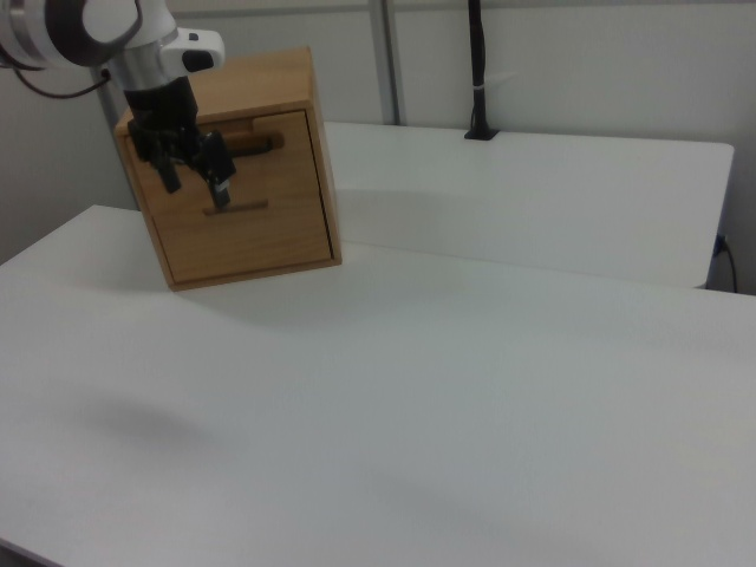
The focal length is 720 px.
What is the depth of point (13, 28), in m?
0.67
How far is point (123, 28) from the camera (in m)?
0.71
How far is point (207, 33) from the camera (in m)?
0.82
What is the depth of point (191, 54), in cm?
79.1
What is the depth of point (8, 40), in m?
0.69
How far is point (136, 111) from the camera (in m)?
0.83
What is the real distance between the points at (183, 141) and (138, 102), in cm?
6.8
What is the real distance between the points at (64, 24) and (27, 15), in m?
0.03
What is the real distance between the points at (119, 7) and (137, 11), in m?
0.03
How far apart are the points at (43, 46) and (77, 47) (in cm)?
3.1
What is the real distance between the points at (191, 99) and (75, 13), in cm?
19.4
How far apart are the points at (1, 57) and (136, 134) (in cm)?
20.5
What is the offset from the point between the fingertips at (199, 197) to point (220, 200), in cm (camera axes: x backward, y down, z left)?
3.8, 0.7, -3.6
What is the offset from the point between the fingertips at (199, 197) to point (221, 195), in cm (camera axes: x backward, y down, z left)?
4.5, 0.2, -3.9
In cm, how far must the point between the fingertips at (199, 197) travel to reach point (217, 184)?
6.7
